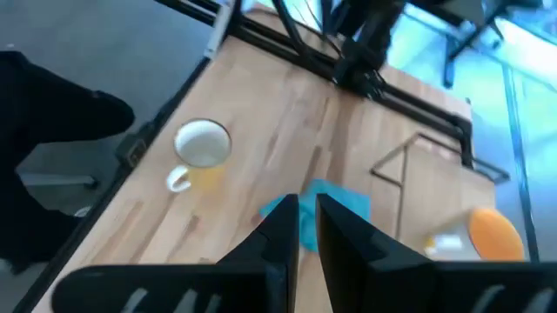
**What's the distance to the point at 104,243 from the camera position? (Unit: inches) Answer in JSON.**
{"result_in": 18.3}

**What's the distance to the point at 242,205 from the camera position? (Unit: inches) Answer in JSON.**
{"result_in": 22.0}

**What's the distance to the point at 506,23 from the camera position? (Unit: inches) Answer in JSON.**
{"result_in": 130.0}

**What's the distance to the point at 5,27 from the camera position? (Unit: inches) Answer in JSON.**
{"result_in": 62.8}

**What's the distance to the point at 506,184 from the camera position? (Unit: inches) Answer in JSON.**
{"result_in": 82.7}

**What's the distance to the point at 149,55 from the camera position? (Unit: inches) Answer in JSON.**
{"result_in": 69.5}

